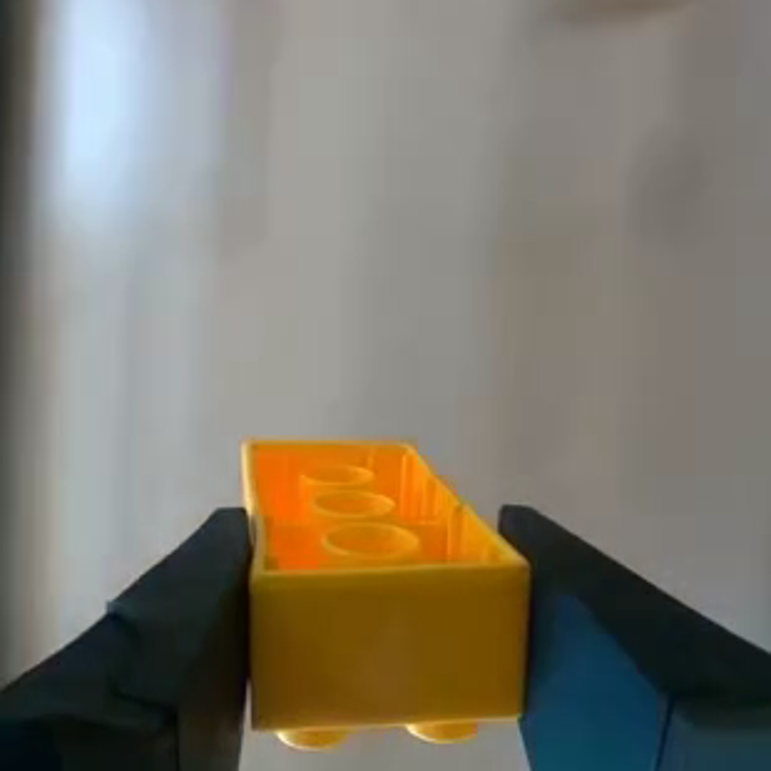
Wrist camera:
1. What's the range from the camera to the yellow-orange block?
Roughly 3.3 inches
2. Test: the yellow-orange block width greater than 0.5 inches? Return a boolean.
True
